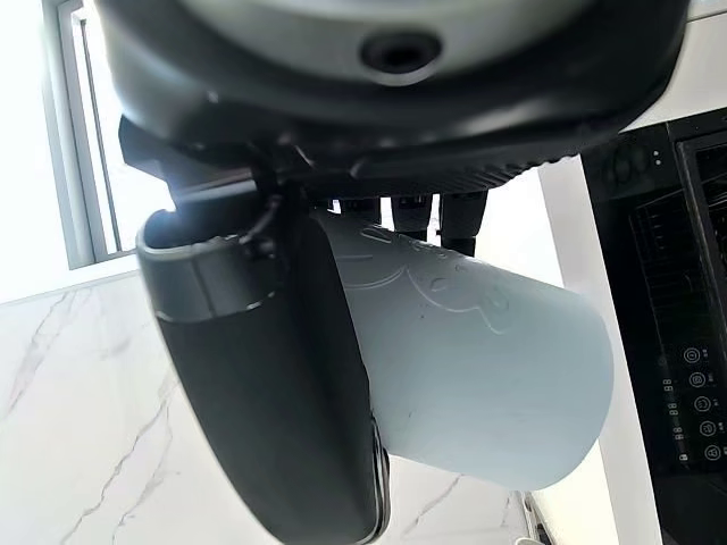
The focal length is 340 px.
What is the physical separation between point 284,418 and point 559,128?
67 millimetres

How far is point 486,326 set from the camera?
102 millimetres

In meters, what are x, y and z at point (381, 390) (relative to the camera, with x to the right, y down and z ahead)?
(0.005, 0.028, 0.091)

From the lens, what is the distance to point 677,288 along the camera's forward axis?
1.099ft

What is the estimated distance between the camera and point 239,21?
4.1 cm

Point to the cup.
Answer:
(477,365)

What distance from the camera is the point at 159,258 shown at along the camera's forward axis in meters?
0.054

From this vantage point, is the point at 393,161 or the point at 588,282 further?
the point at 588,282

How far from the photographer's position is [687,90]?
329 mm

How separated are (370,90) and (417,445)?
88mm

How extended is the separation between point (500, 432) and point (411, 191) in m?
0.077

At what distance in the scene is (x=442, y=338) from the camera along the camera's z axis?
0.097m

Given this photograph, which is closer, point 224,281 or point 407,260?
point 224,281

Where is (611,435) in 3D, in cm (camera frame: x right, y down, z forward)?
(23.7, 14.3, 32.2)

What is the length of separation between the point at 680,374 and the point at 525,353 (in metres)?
0.359

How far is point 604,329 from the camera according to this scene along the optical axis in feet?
0.397

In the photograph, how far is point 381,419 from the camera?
0.300 ft

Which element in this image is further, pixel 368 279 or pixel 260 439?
pixel 368 279
